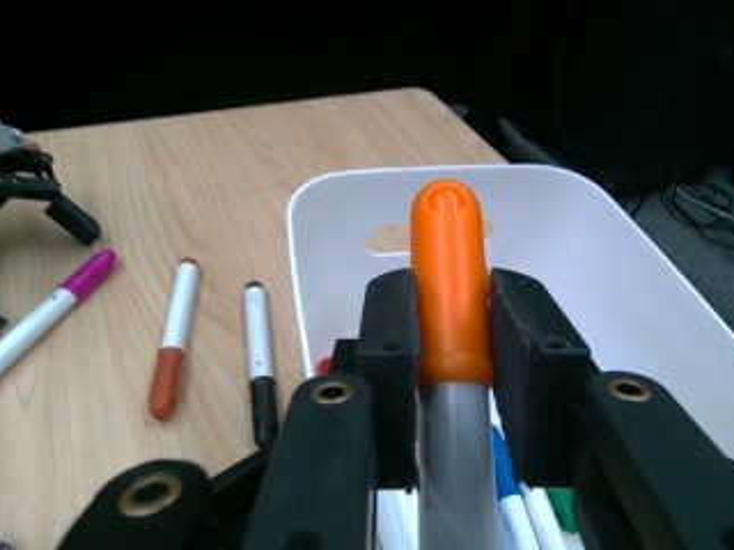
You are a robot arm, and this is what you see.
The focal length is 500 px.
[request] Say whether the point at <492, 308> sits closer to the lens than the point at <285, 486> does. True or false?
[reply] false
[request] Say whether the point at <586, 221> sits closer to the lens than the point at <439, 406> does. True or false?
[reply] false
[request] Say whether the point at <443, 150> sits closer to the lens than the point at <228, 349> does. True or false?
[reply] false
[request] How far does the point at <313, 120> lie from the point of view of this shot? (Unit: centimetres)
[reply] The depth is 57.8 centimeters.
